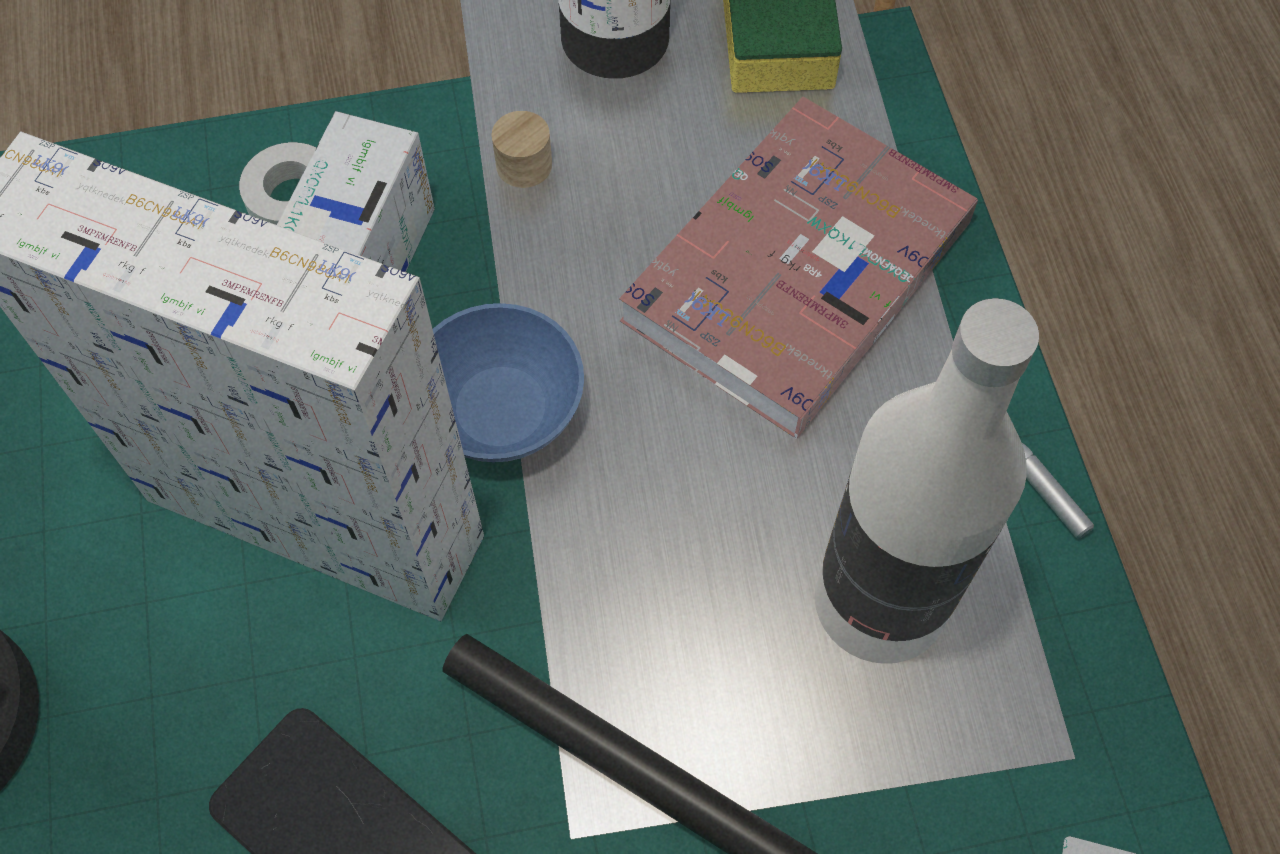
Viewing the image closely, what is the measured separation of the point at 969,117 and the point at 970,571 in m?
1.57

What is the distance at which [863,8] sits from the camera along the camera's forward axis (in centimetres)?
223.0

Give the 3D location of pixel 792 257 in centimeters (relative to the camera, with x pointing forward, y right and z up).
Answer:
(89.3, 9.5, 10.5)

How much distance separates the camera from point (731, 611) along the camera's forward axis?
818 mm

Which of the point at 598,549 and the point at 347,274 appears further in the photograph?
the point at 598,549

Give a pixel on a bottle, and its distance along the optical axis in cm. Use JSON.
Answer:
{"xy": [928, 494], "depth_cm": 62.5}

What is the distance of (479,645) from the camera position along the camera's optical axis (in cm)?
78.7

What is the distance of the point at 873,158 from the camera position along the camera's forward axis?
92.7 centimetres

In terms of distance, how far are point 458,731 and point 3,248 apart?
0.35 meters

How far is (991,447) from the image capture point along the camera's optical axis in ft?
2.00

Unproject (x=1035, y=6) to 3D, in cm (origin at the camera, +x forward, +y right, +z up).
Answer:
(223.2, 61.3, 65.2)

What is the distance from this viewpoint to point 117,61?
218.1 cm

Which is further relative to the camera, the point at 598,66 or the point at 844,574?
the point at 598,66

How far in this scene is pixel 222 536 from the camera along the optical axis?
83.9cm

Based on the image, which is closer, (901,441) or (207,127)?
(901,441)

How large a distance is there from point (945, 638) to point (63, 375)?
488 millimetres

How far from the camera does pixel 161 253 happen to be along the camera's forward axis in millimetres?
594

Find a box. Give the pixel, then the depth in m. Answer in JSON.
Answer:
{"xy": [243, 371], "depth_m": 0.598}

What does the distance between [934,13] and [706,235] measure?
4.863 feet
